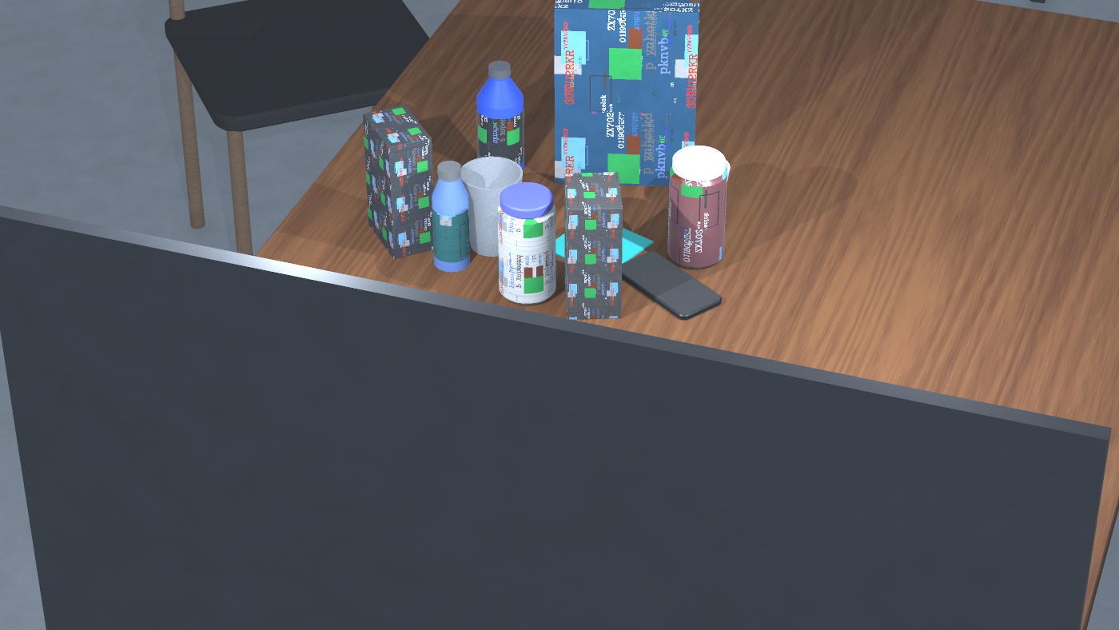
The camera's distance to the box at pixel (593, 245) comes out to 3.2 m.
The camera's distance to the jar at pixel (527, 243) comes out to 3.3 m.
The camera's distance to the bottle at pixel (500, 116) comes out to 3.5 m.
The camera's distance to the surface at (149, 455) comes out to 2.8 m.
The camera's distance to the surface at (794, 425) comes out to 2.5 m.
